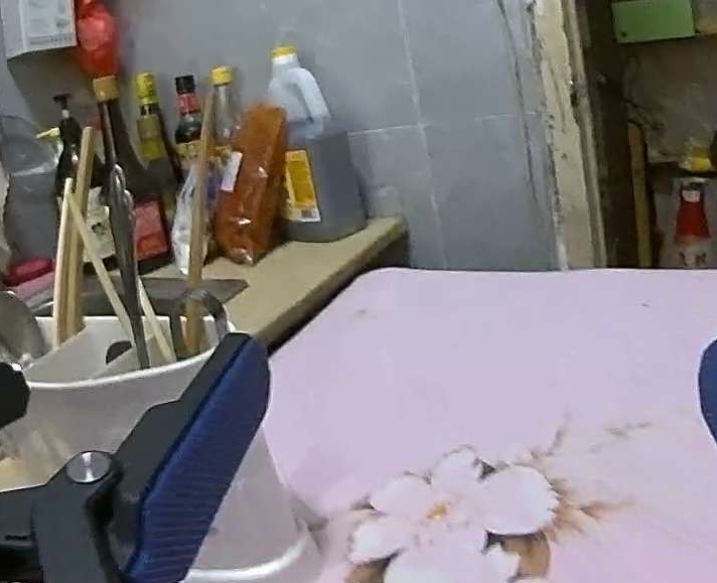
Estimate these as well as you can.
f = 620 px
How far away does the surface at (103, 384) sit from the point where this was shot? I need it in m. about 0.235 m
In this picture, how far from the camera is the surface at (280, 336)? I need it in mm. about 602 mm
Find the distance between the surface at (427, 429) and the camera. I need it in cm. about 37.6 cm
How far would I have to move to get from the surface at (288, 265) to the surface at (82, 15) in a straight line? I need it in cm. about 56.4 cm
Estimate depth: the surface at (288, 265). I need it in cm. about 74.2 cm
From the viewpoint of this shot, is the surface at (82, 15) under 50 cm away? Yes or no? no
